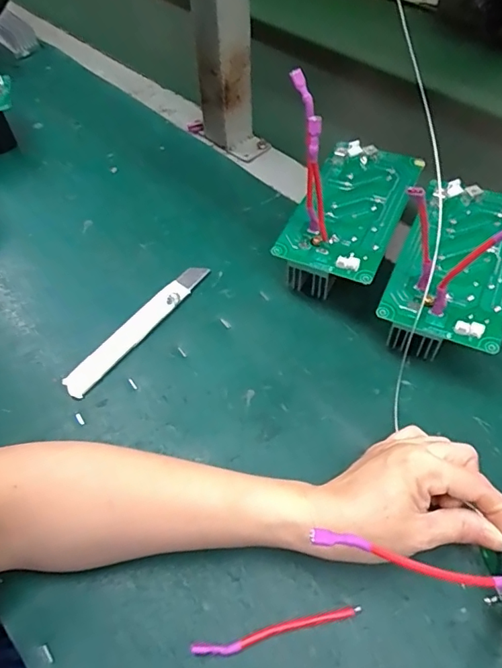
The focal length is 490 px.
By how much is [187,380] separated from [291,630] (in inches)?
7.05

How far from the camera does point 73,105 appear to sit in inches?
22.71

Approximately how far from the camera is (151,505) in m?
0.27

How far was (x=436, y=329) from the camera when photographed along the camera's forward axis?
1.108 ft

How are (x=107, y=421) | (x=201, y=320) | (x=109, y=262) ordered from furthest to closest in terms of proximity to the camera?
(x=109, y=262) > (x=201, y=320) > (x=107, y=421)

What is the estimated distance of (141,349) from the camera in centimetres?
39.3

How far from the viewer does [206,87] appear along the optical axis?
1.616 ft

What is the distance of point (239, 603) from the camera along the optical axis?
296 millimetres

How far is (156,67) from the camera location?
95.0 centimetres

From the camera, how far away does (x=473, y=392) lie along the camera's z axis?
14.47 inches

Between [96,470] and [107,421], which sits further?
[107,421]

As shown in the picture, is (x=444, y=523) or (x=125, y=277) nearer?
(x=444, y=523)

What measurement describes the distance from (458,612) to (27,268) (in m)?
0.42

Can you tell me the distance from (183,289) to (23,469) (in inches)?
7.96

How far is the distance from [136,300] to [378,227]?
21.1cm

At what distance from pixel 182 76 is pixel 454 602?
1026mm

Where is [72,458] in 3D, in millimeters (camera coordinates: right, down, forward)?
(-105, 73, 282)

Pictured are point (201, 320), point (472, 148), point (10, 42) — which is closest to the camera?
point (201, 320)

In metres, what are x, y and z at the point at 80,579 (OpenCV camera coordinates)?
(-0.106, 0.152, 0.301)

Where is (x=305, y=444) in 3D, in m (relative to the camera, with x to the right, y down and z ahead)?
(0.038, 0.078, 0.350)

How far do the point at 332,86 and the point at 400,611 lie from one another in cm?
70.4

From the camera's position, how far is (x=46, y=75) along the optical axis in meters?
0.62

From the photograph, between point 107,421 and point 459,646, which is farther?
point 107,421
